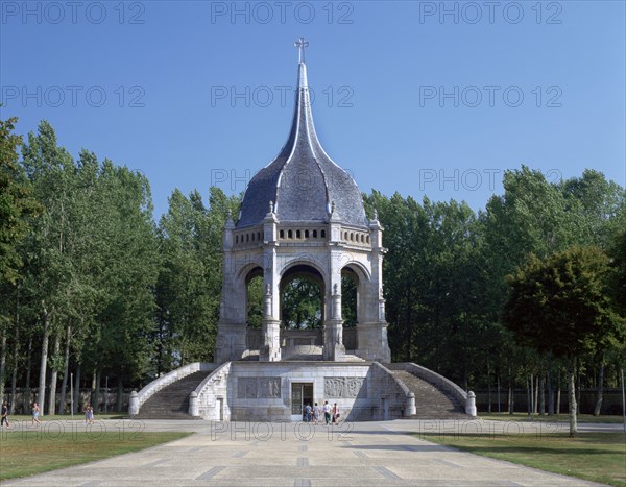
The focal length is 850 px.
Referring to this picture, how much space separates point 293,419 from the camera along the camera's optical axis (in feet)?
174

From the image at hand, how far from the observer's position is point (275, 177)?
6191 cm

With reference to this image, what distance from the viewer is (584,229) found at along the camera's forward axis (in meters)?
63.6

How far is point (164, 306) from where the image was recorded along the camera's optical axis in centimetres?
7362

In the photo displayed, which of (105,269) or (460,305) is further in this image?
(460,305)

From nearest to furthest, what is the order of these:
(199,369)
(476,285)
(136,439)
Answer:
(136,439) → (199,369) → (476,285)

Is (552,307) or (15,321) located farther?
(15,321)

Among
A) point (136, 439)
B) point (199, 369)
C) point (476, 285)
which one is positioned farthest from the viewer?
point (476, 285)

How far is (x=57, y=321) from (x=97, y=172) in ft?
52.8

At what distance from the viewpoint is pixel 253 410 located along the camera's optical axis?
5331 centimetres

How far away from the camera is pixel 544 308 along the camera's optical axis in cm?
3653

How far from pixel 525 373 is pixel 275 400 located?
1129 inches

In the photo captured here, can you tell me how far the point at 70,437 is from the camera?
34.4 metres

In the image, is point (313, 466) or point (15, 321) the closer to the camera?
point (313, 466)

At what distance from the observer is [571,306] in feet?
119

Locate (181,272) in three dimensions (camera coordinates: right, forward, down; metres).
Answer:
(-11.06, 71.50, 2.45)

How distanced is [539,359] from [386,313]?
18382 mm

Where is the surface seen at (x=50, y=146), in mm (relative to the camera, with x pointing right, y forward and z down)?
(-19296, 62750, -7135)

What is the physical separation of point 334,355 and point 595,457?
31900mm

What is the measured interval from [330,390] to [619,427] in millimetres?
17453

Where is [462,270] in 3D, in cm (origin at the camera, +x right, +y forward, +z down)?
(1294, 7375, 234)

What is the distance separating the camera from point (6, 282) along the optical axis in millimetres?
56062

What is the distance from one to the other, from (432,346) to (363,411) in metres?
23.2
